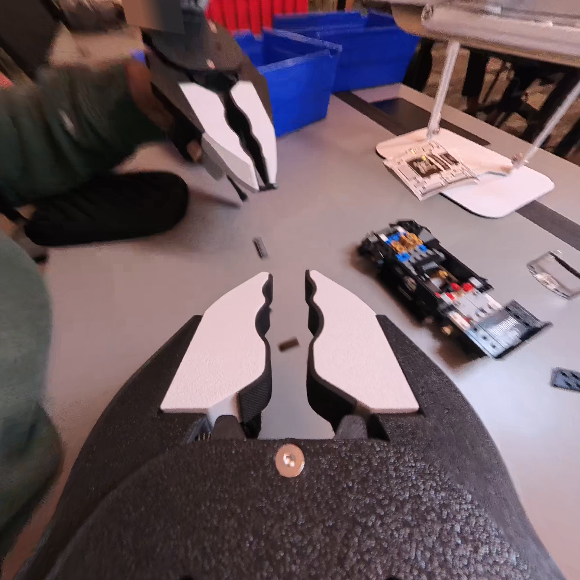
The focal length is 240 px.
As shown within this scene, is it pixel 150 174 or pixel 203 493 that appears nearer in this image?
pixel 203 493

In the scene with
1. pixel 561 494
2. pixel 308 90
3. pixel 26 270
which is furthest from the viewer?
pixel 308 90

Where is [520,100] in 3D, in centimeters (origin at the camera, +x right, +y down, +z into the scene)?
(160.9, -131.8, 169.5)

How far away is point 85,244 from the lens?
0.946ft

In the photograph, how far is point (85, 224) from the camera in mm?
280

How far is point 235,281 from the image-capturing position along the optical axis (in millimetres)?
258

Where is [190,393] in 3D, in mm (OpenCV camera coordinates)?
(-27, 28, 66)

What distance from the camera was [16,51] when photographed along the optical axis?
2.083 feet

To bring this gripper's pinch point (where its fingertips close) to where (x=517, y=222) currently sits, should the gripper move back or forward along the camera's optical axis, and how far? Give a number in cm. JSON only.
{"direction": "forward", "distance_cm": 16.7}

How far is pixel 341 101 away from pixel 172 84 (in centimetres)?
50.1

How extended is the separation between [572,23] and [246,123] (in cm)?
30.8

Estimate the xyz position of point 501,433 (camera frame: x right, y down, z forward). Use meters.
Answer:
(0.153, 0.104, 0.177)

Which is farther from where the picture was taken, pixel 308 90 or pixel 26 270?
pixel 308 90

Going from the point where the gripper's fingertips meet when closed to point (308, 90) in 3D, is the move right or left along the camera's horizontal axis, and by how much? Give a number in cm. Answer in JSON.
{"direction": "right", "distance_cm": 3.2}

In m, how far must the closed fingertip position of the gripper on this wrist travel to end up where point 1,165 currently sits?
0.354

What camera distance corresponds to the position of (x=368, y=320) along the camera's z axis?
0.303 ft

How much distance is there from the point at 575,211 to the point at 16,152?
26.83 inches

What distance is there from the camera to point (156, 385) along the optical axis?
68mm

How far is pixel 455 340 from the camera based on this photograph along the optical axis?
8.49 inches

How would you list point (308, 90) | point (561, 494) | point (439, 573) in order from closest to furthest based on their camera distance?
1. point (439, 573)
2. point (561, 494)
3. point (308, 90)

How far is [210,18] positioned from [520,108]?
2.281m

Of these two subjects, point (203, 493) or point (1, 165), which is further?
point (1, 165)

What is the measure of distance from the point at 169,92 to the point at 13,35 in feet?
3.153

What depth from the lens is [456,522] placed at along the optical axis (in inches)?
1.64

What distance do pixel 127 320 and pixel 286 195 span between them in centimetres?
25.0

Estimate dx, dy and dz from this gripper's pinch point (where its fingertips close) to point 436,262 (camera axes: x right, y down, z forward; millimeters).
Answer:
(146, -20, 98)

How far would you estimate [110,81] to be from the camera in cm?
25.7
